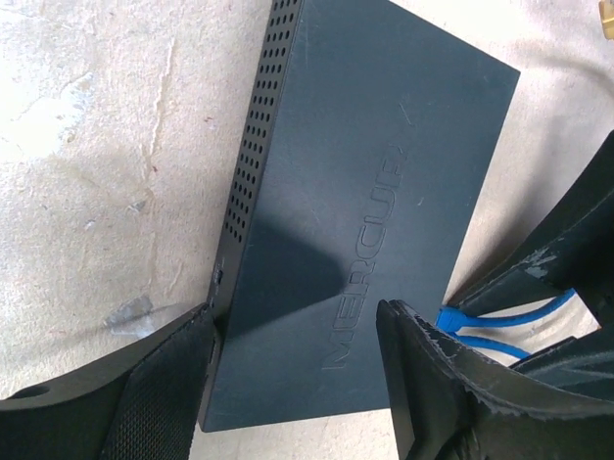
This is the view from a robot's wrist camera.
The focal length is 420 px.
Aligning the TCP with the switch at <354, 196> requires a shift to the right.
Depth-wise, along the approach, the switch at <354, 196> lies in front of the fingers by 3.1 centimeters.
